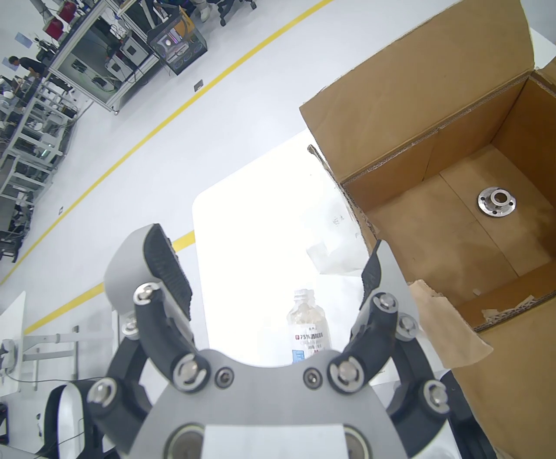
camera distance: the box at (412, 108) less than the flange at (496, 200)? Yes.
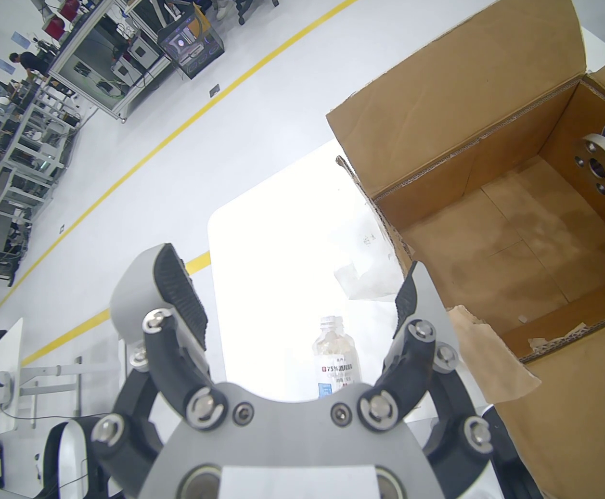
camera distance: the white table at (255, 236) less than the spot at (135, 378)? No.
